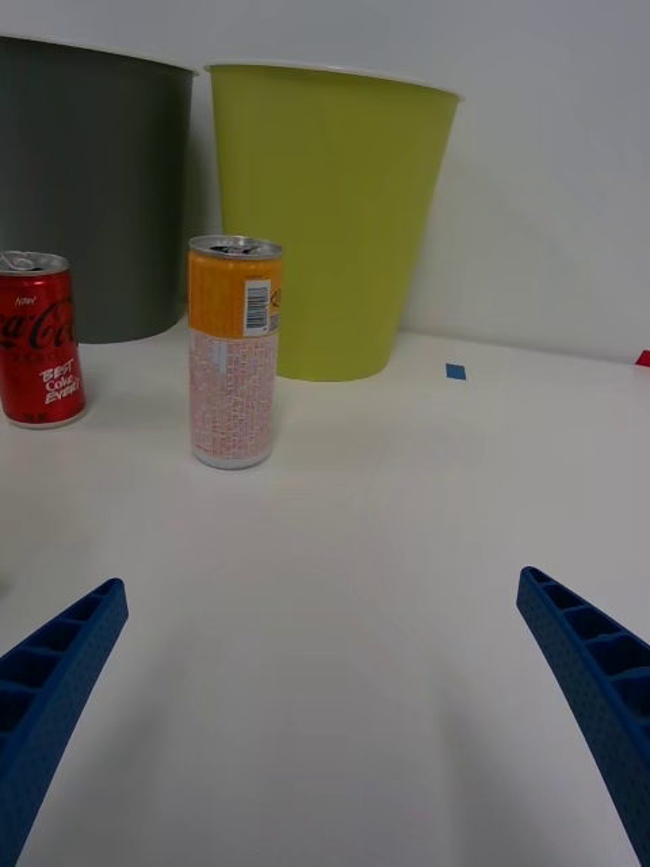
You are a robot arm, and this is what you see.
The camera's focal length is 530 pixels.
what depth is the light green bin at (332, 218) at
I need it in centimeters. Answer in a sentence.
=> Along the camera's viewing axis, the light green bin at (332, 218) is 39.5 cm out.
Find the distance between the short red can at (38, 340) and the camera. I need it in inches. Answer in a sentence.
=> From the viewpoint of this photo, the short red can at (38, 340) is 12.8 in away.
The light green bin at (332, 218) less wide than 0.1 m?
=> no
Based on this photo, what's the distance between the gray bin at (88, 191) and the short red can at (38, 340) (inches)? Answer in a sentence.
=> The 3D distance between the gray bin at (88, 191) and the short red can at (38, 340) comes to 6.6 in.
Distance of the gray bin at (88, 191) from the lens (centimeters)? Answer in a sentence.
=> In camera coordinates, the gray bin at (88, 191) has a depth of 42.0 cm.
